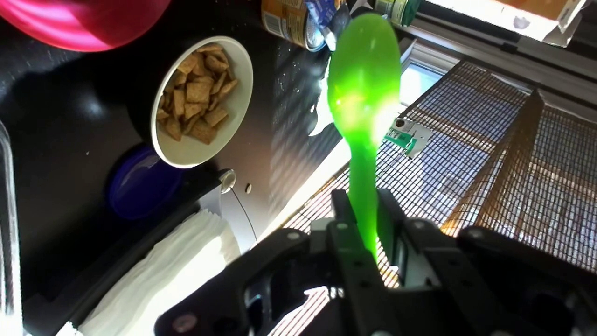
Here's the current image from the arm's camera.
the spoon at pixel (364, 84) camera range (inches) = 5.8
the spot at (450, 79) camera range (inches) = 77.9
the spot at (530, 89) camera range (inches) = 72.8
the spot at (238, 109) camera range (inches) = 13.3
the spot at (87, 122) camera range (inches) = 10.6
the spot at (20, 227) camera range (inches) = 10.3
